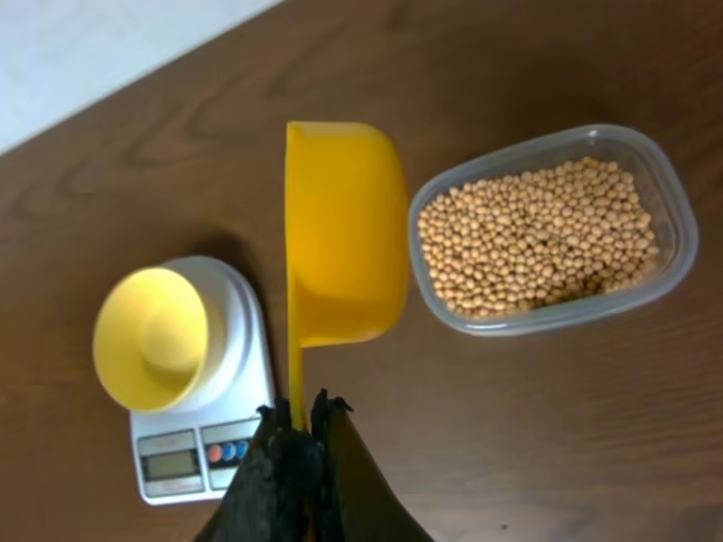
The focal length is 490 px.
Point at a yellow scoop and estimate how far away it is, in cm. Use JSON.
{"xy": [347, 258], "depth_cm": 10.3}
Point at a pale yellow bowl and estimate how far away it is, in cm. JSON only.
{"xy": [152, 328], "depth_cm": 45.8}
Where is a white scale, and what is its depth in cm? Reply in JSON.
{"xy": [190, 438], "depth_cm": 44.1}
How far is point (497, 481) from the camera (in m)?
0.352
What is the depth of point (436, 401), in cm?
38.1
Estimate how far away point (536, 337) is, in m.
0.360
